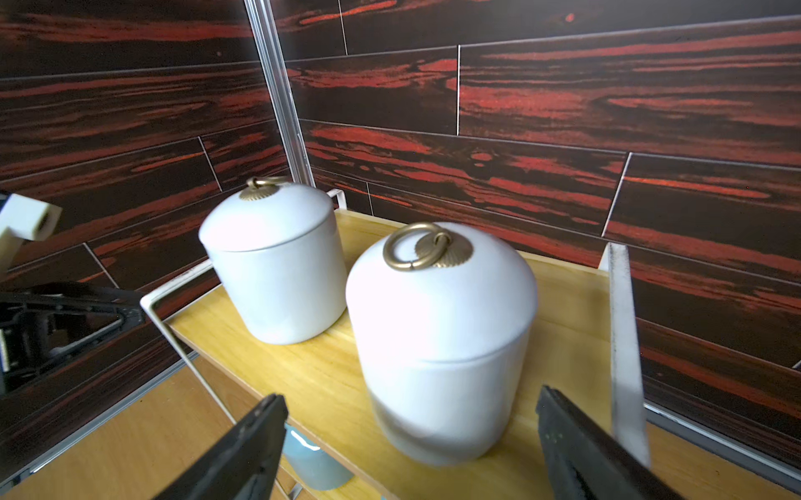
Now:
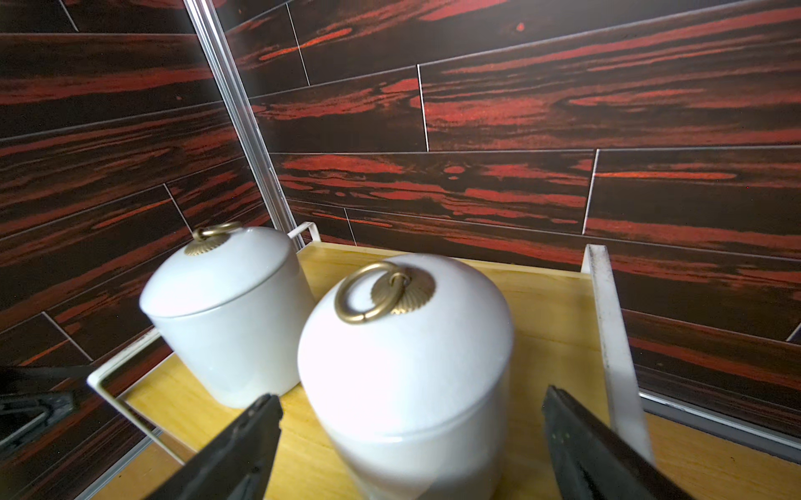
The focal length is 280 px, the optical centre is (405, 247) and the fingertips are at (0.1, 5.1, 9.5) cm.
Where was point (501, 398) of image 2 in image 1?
[518, 356]
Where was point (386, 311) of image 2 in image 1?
[429, 263]
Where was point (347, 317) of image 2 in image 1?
[395, 264]
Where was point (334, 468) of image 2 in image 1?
[355, 404]
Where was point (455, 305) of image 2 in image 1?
[489, 268]
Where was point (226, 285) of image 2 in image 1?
[277, 230]
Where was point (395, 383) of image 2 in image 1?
[433, 323]
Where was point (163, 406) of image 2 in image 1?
[203, 334]
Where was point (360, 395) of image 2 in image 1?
[401, 329]
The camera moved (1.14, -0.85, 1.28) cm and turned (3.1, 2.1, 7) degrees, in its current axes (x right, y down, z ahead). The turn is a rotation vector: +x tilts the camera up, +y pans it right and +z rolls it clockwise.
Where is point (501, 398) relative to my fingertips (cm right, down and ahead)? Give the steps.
In image 1: (518, 356)
Lens distortion: small
Without the rotation = (518, 356) rotated by (-3.1, -2.1, -7) degrees = (522, 358)
Shift in y = 358 - 398 = -40 px
Pixels from centre = 358 - 247 = 111 px
Depth = (focal length * move down - pixels from centre * move ahead) / shift = (280 * (-0.85) - 111 * 1.28) / (-40) = (-238 - 142.08) / (-40) = -380.08 / (-40) = 9.5 cm
Right of the camera ≈ 3.3 cm
Down from the camera ≈ 4.8 cm
From the fingertips = (right, down, depth) - fingertips = (3.3, 4.8, 9.5) - (0.1, 5.1, 9.5) = (3.2, -0.3, 0.0) cm
Would closing now pinch that exact spot? maybe
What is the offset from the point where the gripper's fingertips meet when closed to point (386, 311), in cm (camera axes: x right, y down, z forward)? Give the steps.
In image 1: (429, 263)
Lens distortion: small
Without the rotation = (429, 263) rotated by (-3.1, -2.1, -7) degrees = (421, 276)
Shift in x = 421 - 386 = 35 px
Pixels from centre = 421 - 405 = 16 px
Depth = (focal length * move right - pixels from centre * move ahead) / shift = (280 * 1.14 - 16 * 1.28) / 35 = (319.2 - 20.48) / 35 = 298.72 / 35 = 8.5 cm
Right of the camera = (x - centre x) * depth / focal length = (386 - 405) * 8.5 / 280 = -0.6 cm
Down from the camera = (y - centre y) * depth / focal length = (311 - 247) * 8.5 / 280 = 1.9 cm
From the fingertips = (right, down, depth) - fingertips = (-0.6, 1.9, 8.5) - (0.1, 5.1, 9.5) = (-0.7, -3.2, -1.0) cm
Would closing now pinch that exact spot? no
